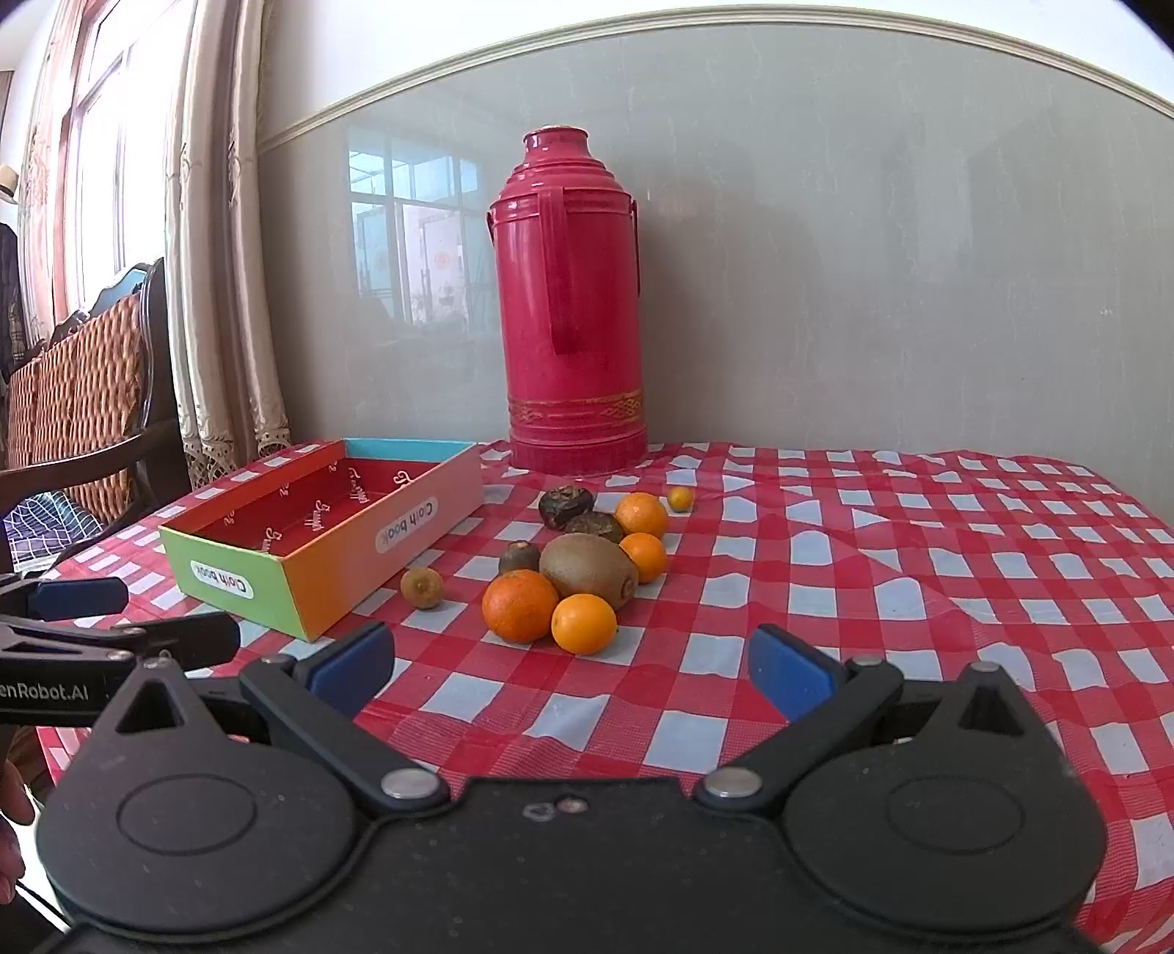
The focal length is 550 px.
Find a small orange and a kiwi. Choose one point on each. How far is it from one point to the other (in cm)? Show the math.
Small orange: pixel (519, 601), depth ≈ 28.4 cm
Kiwi: pixel (577, 561), depth ≈ 29.9 cm
Gap across the image ≈ 3.6 cm
Depth gap = 29.9 - 28.4 = 1.5 cm
Straight-line distance = √(gap across the image² + depth gap²) = √(3.6² + 1.5²) = 3.9 cm
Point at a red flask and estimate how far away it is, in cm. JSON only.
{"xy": [560, 220], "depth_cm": 42.8}
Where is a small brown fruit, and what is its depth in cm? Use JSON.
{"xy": [422, 584], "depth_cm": 32.2}
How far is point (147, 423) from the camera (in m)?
0.777
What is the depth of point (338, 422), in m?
0.832
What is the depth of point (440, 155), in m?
0.628
